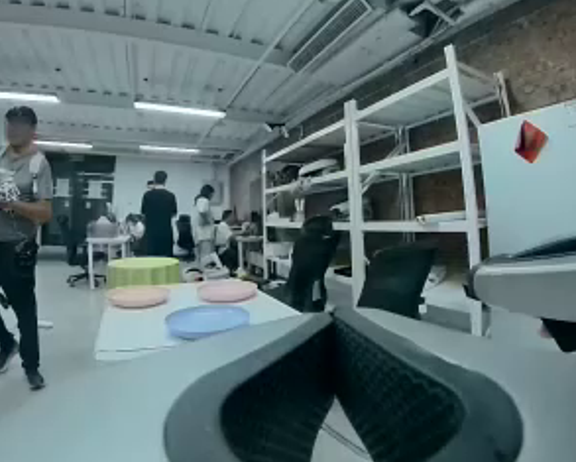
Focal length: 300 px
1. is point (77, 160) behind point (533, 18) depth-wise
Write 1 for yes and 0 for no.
1
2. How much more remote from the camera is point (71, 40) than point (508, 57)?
1.00m
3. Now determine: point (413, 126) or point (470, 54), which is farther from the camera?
Point (413, 126)
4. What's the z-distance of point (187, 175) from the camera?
6.36m
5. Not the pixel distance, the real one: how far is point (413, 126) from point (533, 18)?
1.32m
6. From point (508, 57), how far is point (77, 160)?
7.42m
